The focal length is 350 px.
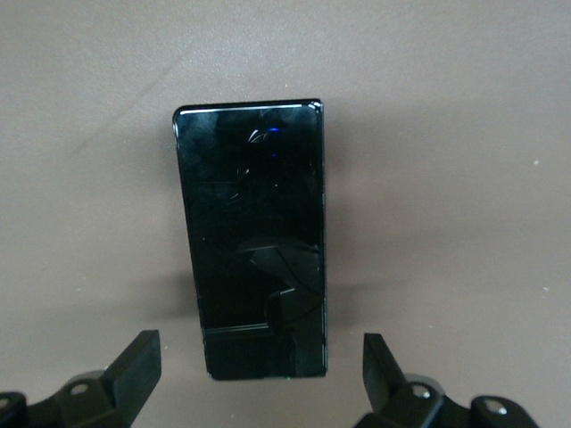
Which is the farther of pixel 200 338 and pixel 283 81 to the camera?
pixel 200 338

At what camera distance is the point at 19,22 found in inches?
6.05

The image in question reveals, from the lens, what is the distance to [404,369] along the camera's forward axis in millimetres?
219

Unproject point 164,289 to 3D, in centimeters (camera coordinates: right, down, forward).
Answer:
(-7.0, 4.2, 19.7)

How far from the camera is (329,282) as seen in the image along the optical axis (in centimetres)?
19.9

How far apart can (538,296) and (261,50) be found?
21.1 centimetres

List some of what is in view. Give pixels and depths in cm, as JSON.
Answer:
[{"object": "phone", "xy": [252, 232], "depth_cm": 17.1}]

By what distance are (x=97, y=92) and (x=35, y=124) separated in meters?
0.04

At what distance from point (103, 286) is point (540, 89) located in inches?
9.99

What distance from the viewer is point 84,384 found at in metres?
0.11

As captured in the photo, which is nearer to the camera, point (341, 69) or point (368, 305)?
point (341, 69)

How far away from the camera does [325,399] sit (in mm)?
224

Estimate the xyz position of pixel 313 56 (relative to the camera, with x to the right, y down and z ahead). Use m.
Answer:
(0.012, -0.075, 0.162)

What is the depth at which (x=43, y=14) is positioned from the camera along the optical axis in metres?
0.15

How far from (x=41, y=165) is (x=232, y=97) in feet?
0.34

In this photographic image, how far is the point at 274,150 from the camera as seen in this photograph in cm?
15.9

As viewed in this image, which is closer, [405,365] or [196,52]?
[196,52]

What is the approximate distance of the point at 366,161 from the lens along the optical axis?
17.8 centimetres
